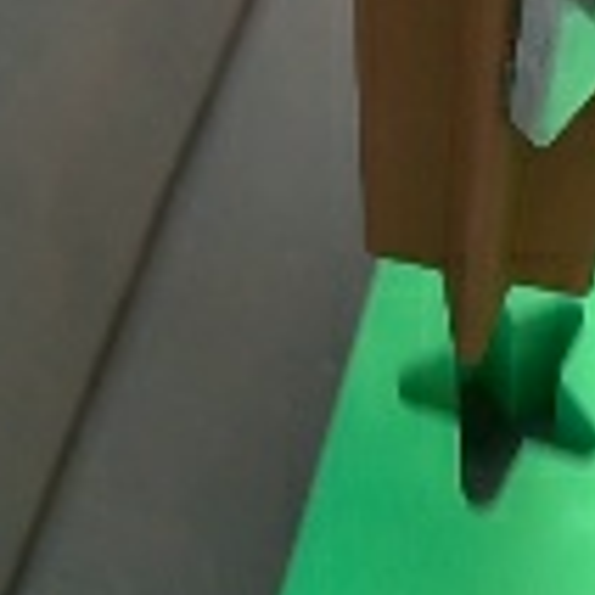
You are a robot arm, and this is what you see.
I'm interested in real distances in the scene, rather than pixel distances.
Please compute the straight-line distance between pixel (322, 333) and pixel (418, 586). 107 mm
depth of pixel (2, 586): 297 mm
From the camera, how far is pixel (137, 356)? 331 mm
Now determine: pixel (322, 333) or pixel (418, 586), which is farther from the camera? pixel (322, 333)
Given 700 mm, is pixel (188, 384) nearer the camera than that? yes
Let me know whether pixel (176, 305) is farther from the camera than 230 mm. yes
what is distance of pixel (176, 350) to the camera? 329 mm
